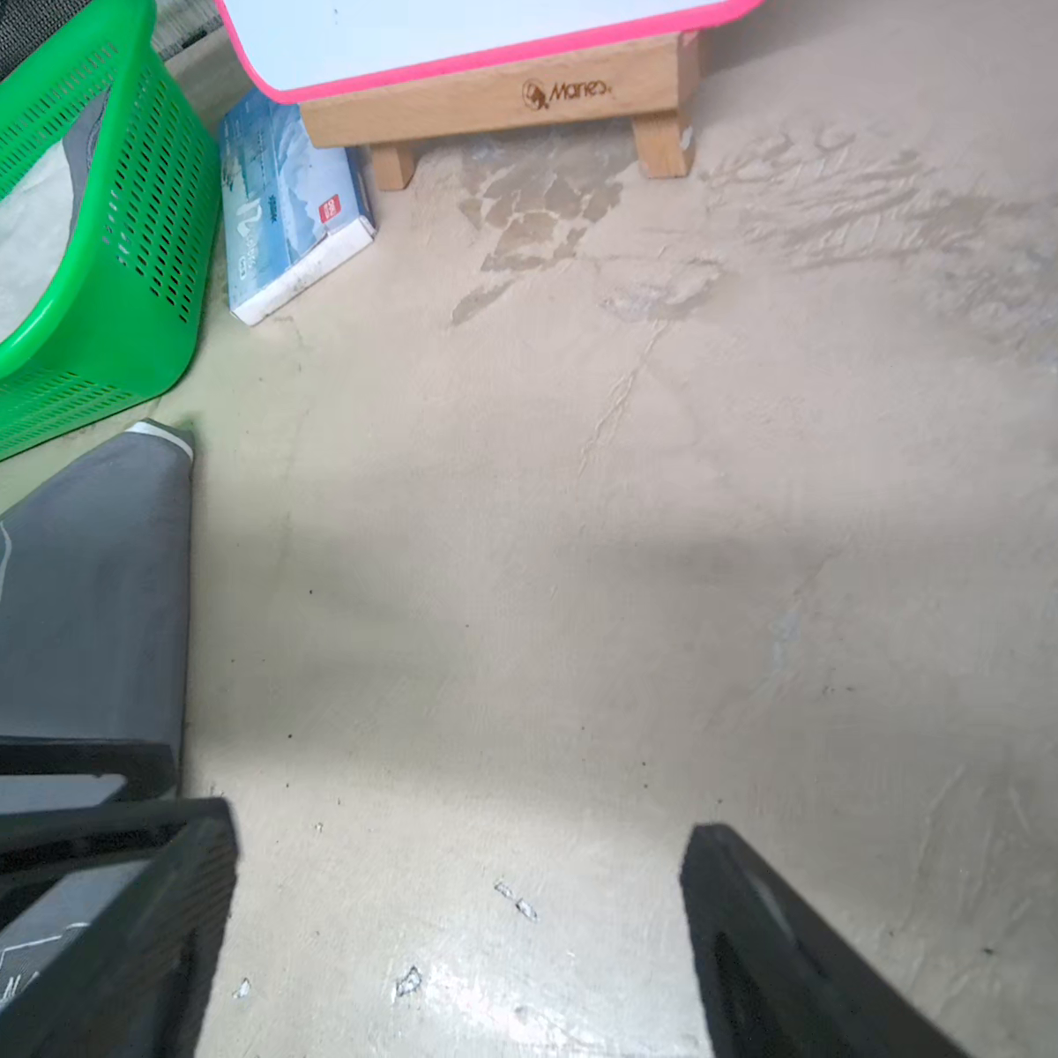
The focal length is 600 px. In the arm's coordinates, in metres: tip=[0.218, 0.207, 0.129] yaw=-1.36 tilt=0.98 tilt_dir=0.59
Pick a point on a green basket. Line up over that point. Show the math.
Green basket: pixel (104, 343)
Spot straight below the gripper: (633, 838)
Gap right in the picture ~ -0.253 m
Gap up in the picture ~ 0.227 m
Picture right, in the arm's axes = (cos(yaw), sin(yaw)) = (cos(-1.36), sin(-1.36)) = (0.209, -0.978)
Picture up, in the arm's axes = (-sin(yaw), cos(yaw)) = (0.978, 0.209)
Move = gap right * picture right + gap up * picture up = -0.253 * (0.209, -0.978) + 0.227 * (0.978, 0.209) = (0.169, 0.295) m
Target = tip + move = (0.218, 0.207) + (0.169, 0.295) = (0.387, 0.502) m
Length of the move = sqrt(0.169**2 + 0.295**2) = 0.340 m
Lined up before the move (within 0.02 m)? 0.340 >= 0.02, so no
